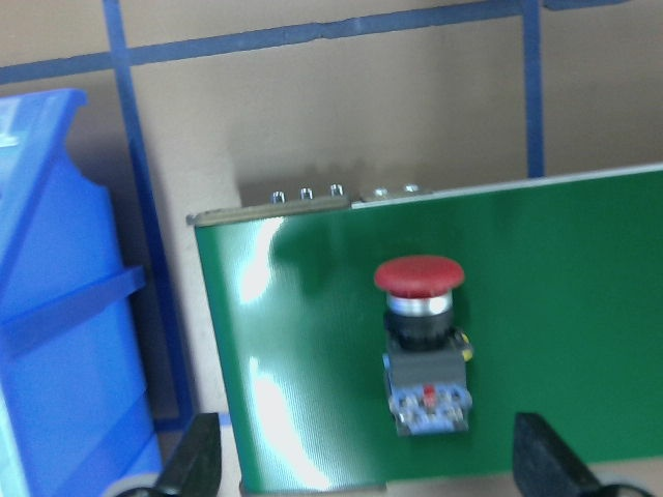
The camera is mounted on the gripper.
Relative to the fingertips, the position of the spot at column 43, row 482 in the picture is lower.
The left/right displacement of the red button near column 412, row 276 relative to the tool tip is 2.4 cm right.
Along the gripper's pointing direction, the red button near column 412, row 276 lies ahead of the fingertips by 6.8 cm.
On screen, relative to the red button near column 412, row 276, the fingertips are lower.
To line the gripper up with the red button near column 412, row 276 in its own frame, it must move 3.8 cm up.
